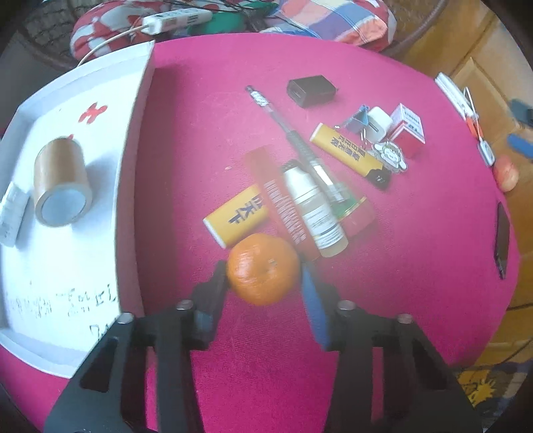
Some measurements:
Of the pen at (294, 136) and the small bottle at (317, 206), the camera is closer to the small bottle.
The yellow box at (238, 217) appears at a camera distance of 12.5 cm.
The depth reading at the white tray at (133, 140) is 12.0 cm.
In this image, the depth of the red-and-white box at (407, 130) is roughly 15.2 cm.
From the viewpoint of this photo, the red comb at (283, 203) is 12.2 cm away.
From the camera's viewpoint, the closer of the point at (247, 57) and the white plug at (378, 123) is the white plug at (378, 123).
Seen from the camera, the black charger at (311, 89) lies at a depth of 16.3 cm.
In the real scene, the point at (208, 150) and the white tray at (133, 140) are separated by 6.0 cm, point to point.
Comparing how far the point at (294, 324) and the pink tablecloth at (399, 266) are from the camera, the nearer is the point at (294, 324).
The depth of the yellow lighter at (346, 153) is 15.3 cm.
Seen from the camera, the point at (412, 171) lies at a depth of 17.8 cm.
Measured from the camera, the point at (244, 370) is 10.9 cm away.
